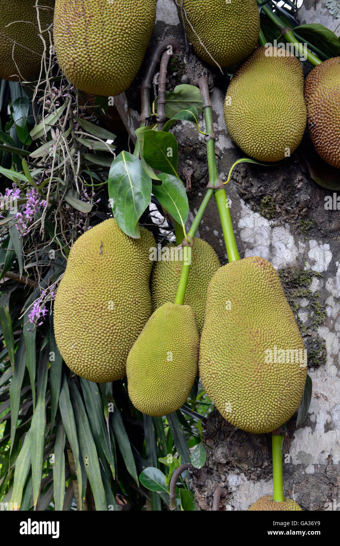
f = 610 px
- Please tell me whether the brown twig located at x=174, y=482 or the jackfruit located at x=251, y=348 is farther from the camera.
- the brown twig
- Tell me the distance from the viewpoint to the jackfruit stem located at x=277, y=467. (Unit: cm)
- 138 centimetres
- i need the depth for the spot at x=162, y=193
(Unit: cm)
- 151 centimetres
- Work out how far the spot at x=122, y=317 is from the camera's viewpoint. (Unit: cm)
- 143 centimetres
